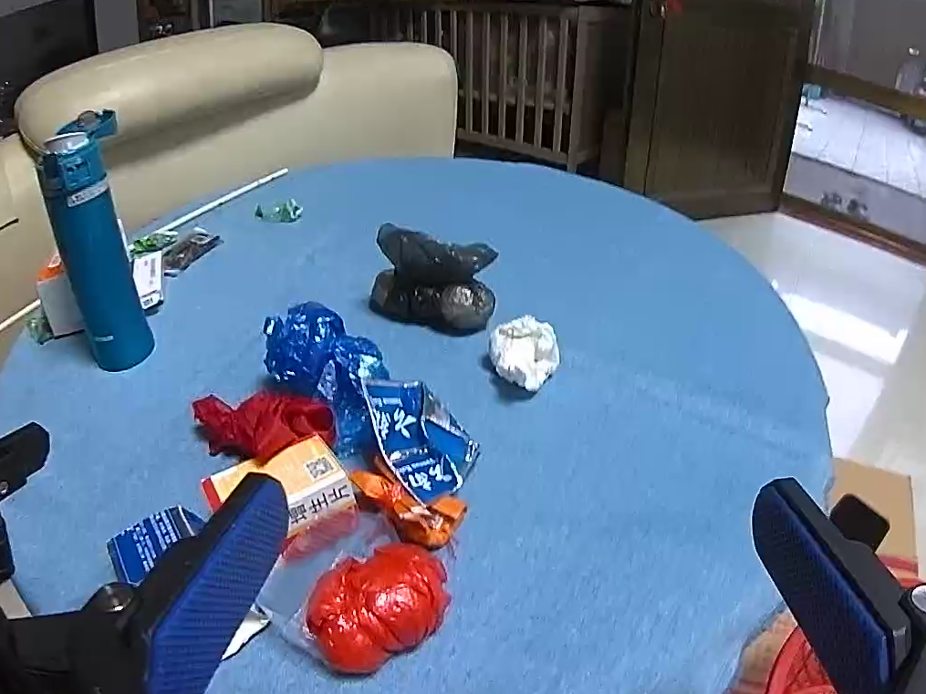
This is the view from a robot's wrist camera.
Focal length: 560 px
1. Would moving the gripper rightward in the image take it from the red crumpled ball toward the white tissue wad?
yes
2. If the white tissue wad is struck on the side facing toward the red crumpled ball, which way does it get knocked from the camera's view, left or right?
right
